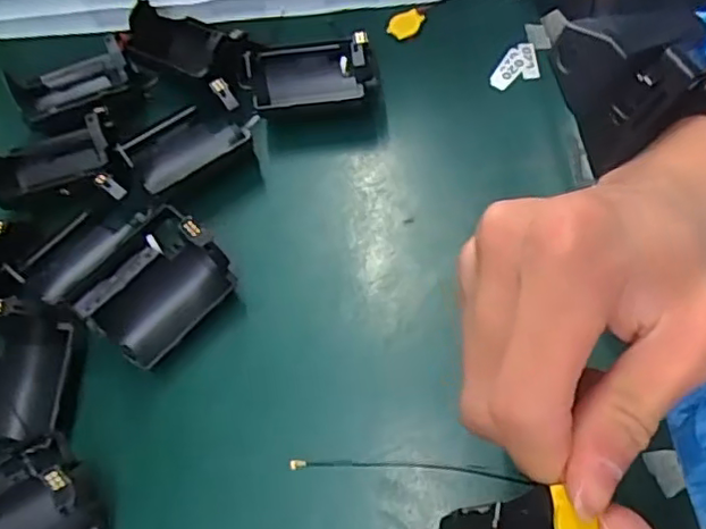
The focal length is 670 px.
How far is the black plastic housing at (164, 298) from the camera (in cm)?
34.6
